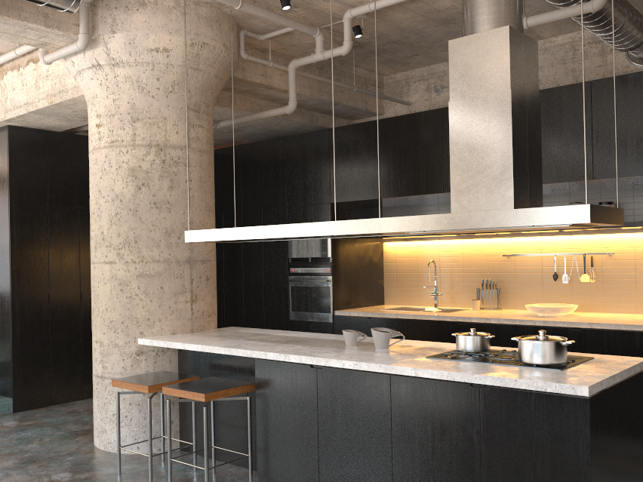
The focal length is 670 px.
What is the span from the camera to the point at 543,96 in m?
5.99

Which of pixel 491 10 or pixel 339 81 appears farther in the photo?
pixel 339 81

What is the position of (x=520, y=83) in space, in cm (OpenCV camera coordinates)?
(109, -86, 368)

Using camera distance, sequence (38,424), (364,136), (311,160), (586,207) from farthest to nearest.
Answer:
(311,160) > (364,136) > (38,424) > (586,207)

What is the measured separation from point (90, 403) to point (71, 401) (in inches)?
10.2

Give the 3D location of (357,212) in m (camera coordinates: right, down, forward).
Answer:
(0.43, -0.34, 7.96)

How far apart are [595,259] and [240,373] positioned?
150 inches

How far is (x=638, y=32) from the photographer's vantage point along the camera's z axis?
222 inches

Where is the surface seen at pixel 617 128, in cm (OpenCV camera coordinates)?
(246, -94, 558)

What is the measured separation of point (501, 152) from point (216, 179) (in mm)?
5751

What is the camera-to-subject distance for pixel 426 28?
6.62 metres

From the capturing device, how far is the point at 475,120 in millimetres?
3708

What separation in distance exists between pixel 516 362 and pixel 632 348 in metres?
2.33

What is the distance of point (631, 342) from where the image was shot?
5.49 m

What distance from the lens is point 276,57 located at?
22.7ft

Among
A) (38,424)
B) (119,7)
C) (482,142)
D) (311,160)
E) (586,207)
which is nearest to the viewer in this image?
(586,207)

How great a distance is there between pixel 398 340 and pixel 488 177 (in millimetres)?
1602

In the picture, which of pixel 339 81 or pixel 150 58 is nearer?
pixel 150 58

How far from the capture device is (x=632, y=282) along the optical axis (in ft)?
21.1

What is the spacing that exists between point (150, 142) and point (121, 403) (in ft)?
7.02

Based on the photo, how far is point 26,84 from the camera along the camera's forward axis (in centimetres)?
649

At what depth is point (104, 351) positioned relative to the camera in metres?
5.52

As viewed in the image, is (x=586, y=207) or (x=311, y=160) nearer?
(x=586, y=207)
